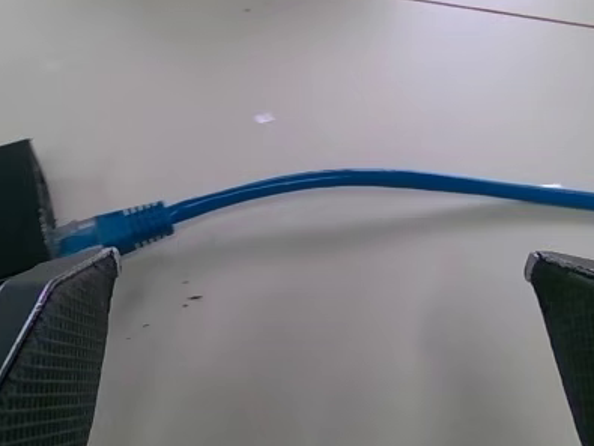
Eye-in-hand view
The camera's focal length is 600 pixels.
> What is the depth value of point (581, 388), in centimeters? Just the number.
9.0
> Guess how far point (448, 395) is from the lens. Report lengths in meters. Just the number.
0.122
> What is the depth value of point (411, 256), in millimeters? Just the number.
150
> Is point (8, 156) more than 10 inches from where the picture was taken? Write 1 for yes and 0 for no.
0
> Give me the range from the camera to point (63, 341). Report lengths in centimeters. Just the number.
7.3
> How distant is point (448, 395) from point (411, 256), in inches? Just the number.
1.5
